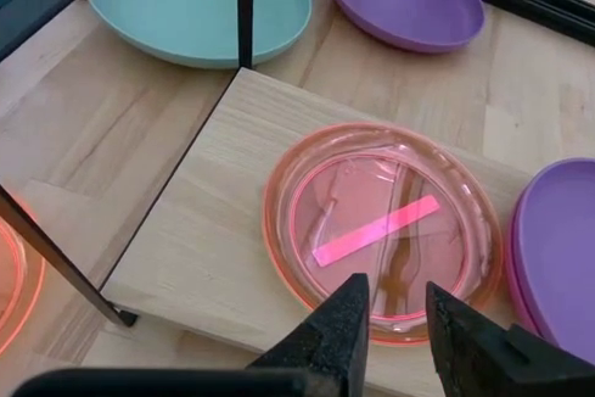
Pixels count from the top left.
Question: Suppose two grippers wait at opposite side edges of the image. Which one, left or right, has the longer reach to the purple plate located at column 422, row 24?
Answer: left

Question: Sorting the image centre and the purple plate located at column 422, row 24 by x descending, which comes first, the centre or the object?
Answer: the object

